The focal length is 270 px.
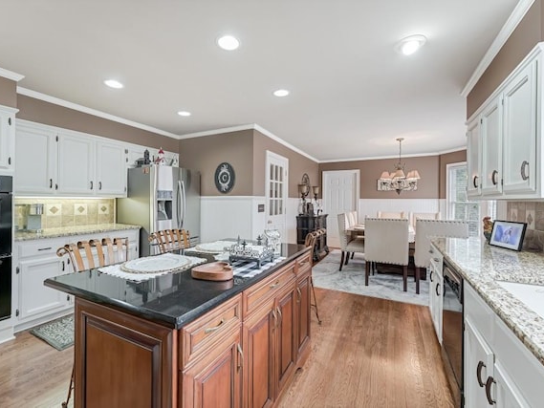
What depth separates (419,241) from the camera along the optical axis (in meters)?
3.92

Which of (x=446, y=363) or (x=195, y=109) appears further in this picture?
(x=195, y=109)

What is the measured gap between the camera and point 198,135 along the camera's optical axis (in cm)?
454

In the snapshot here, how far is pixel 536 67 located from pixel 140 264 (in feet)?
7.72

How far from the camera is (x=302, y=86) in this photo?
280cm

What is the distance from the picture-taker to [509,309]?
1.01 m

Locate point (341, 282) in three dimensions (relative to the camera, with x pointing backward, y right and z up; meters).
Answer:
(-4.32, 1.11, -1.26)

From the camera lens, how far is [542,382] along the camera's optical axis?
30.1 inches

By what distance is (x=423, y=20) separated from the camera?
180cm

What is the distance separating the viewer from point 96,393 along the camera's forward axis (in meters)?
1.17

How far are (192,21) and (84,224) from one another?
3101mm

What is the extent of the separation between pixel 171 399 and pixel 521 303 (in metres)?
1.35

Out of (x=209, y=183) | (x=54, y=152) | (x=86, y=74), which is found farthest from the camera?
(x=209, y=183)

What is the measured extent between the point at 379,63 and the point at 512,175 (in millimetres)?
1351

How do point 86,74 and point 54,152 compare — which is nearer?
point 86,74

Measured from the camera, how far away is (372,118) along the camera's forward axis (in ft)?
12.8

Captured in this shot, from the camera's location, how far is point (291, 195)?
5749mm

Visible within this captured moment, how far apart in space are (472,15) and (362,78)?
0.96 metres

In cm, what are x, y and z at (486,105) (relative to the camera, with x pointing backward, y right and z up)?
(-211, 163, 75)

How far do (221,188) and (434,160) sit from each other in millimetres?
5315

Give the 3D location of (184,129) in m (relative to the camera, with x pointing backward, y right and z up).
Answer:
(-4.34, -1.44, 1.23)

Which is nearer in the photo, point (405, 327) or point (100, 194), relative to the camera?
point (405, 327)

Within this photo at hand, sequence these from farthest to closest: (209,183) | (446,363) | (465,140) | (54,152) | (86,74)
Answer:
1. (465,140)
2. (209,183)
3. (54,152)
4. (86,74)
5. (446,363)
